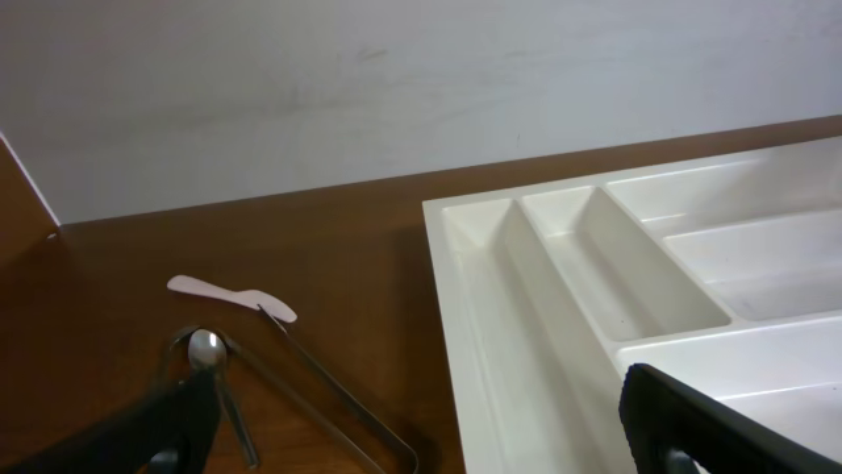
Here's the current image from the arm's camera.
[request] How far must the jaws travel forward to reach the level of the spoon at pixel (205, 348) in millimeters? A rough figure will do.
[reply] For the fingertips to be even with the spoon at pixel (205, 348), the arm must advance 197mm.
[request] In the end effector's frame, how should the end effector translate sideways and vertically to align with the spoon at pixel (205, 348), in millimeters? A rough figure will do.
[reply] The sideways and vertical offset from the gripper's axis to the spoon at pixel (205, 348) is 174mm left and 158mm down.
